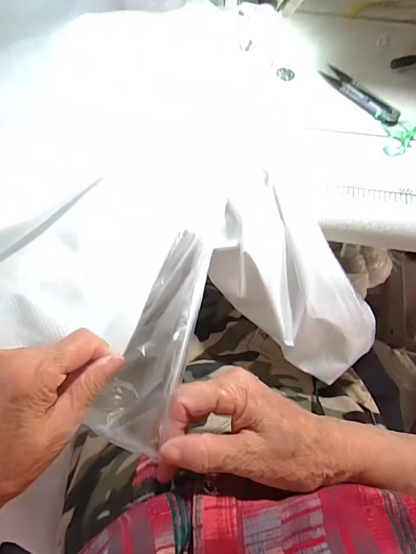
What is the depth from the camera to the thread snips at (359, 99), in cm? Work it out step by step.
Edges: (320, 71), (396, 124)
Physical size parallel to the image plane ≈ 9.9 cm
Size in the image = √((396 − 320)² + (124 − 71)²) = 93 px
Focal length ≈ 340 px
Depth = focal length × physical size ÷ size in the image = 340 × 9.9 ÷ 93 = 36.2 cm
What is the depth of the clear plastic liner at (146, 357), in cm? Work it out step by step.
Edges: (206, 245), (108, 441)
Physical size parallel to the image plane ≈ 16.5 cm
Size in the image = √((206 − 108)² + (441 − 245)²) = 219 px
Depth = focal length × physical size ÷ size in the image = 340 × 16.5 ÷ 219 = 25.6 cm
